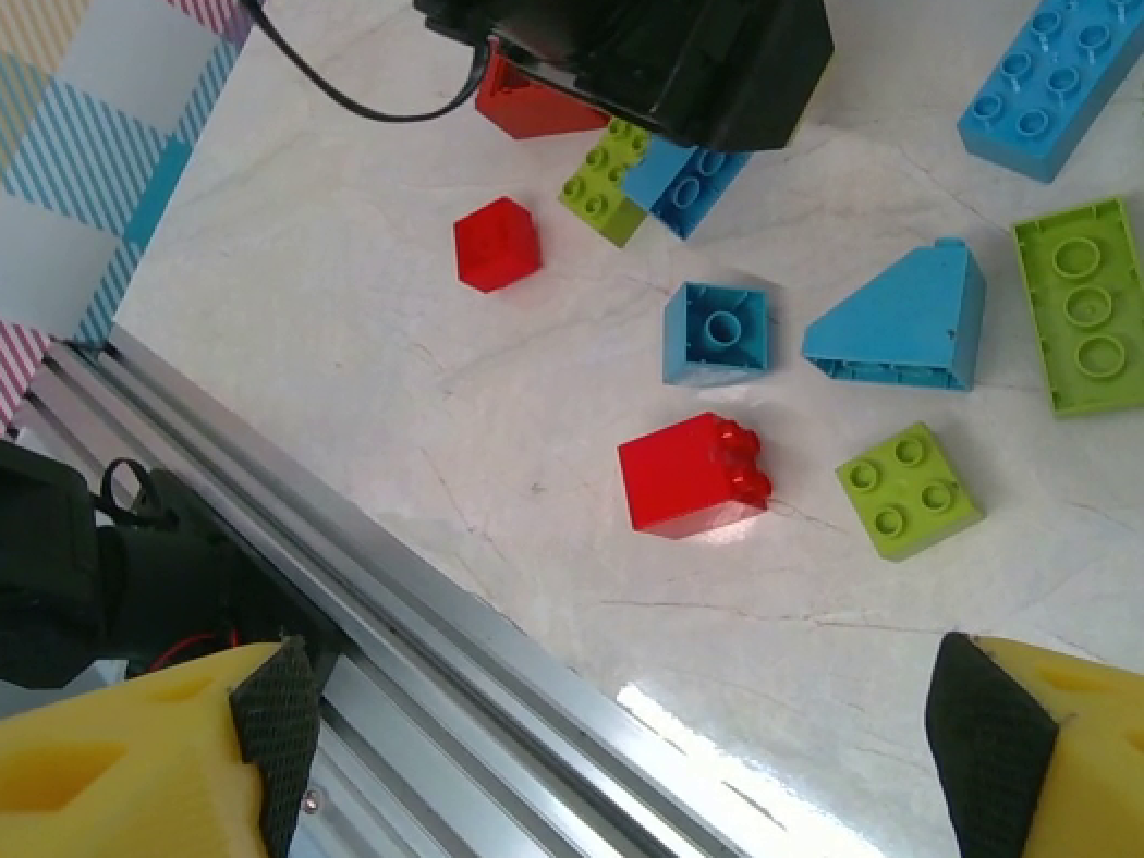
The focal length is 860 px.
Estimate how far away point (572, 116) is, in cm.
39.1
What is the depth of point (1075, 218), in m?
0.265
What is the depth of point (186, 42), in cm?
64.3
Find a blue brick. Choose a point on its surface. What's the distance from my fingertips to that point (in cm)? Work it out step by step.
Where the fingertips would meet: at (620, 685), depth ≈ 9.3 cm
Blue brick: at (1099, 20), depth ≈ 26.8 cm
Ahead = object depth - fingertip depth = 26.8 - 9.3 = 17.5 cm
Right of the fingertips ≈ 15.4 cm
Down from the fingertips ≈ -14.3 cm
Distance = √(ahead² + right² + down²) = √(17.5² + 15.4² + (-14.3)²) = 27.3 cm
